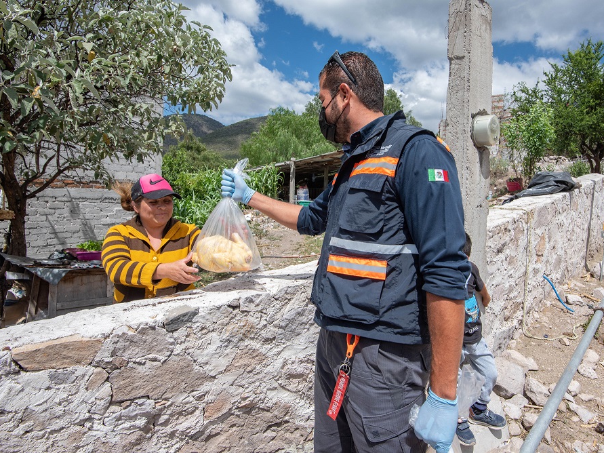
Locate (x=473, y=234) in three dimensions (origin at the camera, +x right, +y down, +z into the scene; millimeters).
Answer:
(1137, 56, 2525)

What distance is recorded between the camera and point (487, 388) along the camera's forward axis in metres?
2.47

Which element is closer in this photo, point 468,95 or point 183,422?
point 183,422

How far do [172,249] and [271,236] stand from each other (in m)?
6.57

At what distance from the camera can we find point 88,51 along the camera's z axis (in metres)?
2.41

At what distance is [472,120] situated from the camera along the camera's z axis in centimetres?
241

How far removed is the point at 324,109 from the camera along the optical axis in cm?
150

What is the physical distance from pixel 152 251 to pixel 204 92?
6.36 ft

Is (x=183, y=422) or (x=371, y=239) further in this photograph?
(x=183, y=422)

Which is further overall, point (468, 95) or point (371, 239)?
point (468, 95)

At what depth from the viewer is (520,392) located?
9.55 ft

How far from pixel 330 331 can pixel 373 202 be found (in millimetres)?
498

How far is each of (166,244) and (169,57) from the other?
183 cm

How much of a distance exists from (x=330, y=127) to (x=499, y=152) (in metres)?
15.8

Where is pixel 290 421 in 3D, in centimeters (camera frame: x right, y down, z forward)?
(-6, 101, 197)

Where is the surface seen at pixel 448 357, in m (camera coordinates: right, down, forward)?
(0.45, 0.40, 1.16)

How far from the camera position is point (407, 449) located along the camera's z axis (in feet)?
4.02

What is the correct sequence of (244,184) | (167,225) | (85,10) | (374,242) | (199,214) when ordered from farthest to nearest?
(199,214)
(85,10)
(167,225)
(244,184)
(374,242)

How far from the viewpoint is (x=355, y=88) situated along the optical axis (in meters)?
1.40

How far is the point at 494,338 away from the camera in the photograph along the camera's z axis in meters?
3.10

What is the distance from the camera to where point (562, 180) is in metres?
5.34

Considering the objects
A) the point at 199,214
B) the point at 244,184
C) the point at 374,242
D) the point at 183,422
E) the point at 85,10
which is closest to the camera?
the point at 374,242

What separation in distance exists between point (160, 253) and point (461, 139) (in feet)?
6.52
